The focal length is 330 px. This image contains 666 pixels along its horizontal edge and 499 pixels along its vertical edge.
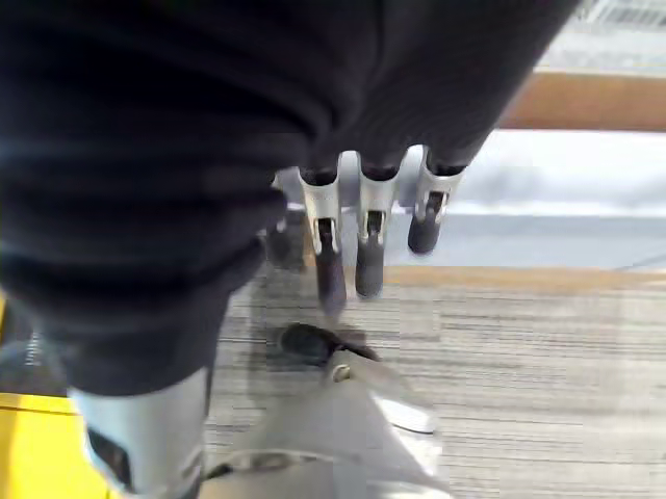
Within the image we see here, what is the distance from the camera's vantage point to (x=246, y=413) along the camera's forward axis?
599 millimetres

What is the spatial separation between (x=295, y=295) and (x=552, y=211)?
0.50m

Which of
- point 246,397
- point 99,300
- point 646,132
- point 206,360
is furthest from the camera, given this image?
point 246,397

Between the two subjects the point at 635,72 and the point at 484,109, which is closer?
the point at 484,109

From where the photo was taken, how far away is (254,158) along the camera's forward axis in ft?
0.21

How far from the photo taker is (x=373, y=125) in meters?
0.09

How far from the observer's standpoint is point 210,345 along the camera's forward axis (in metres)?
0.08

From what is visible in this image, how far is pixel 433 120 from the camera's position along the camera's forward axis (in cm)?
8.9

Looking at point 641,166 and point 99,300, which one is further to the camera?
point 641,166

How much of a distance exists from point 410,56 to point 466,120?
3.3 centimetres

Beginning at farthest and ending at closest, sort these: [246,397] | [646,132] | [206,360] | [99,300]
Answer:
[246,397] > [646,132] > [206,360] > [99,300]

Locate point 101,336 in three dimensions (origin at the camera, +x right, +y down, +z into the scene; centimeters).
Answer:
(-4.3, 1.4, 6.6)

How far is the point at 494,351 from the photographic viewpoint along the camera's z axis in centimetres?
62.3

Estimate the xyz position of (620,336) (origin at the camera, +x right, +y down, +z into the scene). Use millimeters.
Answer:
(578, 135, 618)

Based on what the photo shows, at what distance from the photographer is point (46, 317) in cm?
6.2

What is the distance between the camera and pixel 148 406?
0.259 feet

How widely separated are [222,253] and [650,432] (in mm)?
873

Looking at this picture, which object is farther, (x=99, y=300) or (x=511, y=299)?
(x=511, y=299)

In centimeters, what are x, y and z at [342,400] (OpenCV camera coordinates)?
(1.9, 9.7, 23.3)

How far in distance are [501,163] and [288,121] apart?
12.2cm

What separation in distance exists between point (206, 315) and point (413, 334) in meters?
0.61

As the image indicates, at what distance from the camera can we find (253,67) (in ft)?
0.17

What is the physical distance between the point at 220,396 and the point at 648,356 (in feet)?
2.66
